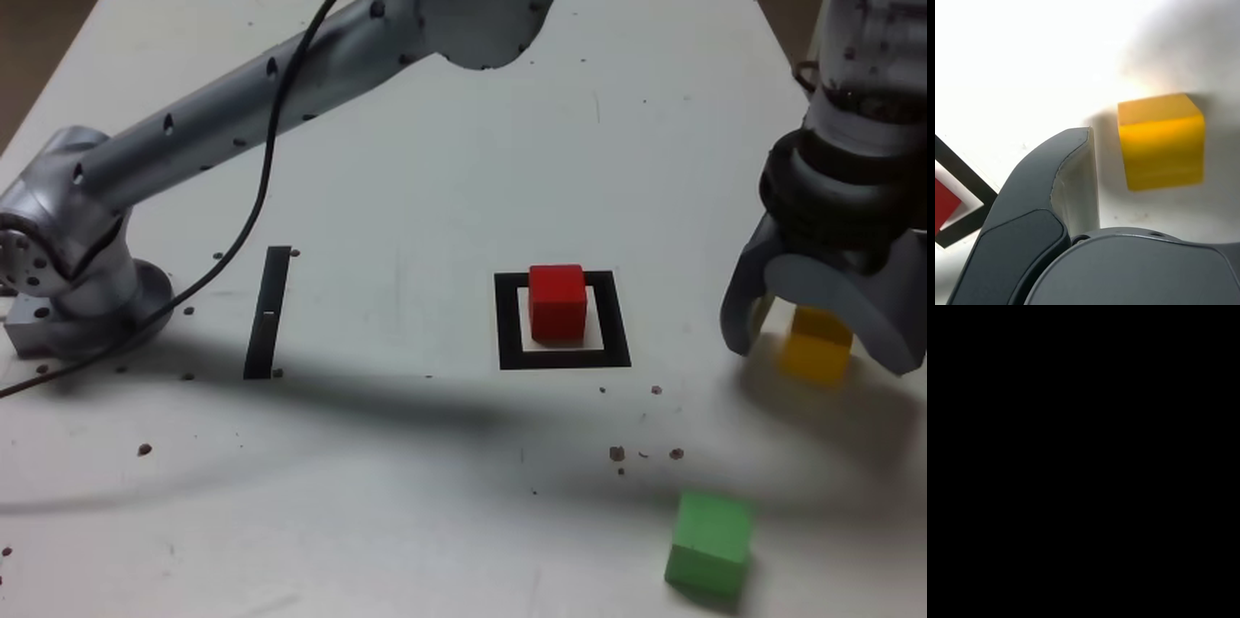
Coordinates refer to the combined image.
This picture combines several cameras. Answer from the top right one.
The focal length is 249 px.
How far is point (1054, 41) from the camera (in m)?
0.141
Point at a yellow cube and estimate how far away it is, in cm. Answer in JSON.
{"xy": [1162, 143], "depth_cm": 12.3}
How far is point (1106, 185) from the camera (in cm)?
18.7
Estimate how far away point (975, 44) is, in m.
0.145
